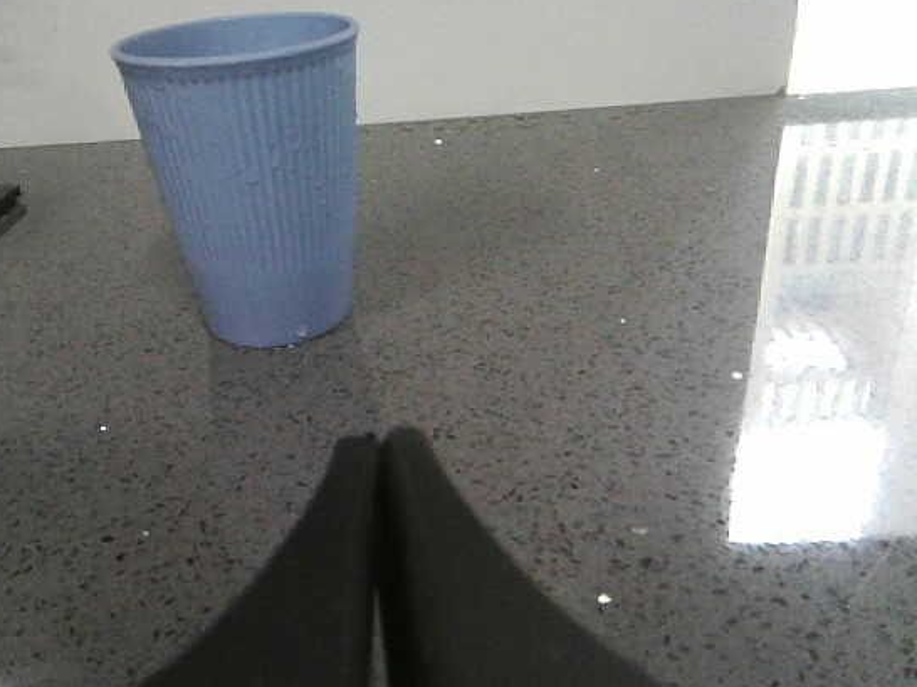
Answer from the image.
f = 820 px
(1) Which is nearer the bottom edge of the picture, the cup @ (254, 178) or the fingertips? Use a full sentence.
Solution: The fingertips are nearer the bottom of the picture than the cup @ (254, 178).
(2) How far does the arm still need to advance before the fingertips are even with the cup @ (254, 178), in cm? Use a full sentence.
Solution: Projected onto the approach axis, the distance from the fingertips to the cup @ (254, 178) comes to 15.7 cm.
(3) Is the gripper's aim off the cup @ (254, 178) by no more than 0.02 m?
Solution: no
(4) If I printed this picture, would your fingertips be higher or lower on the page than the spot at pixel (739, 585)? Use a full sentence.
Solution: In the picture, the fingertips appear higher than the spot at pixel (739, 585).
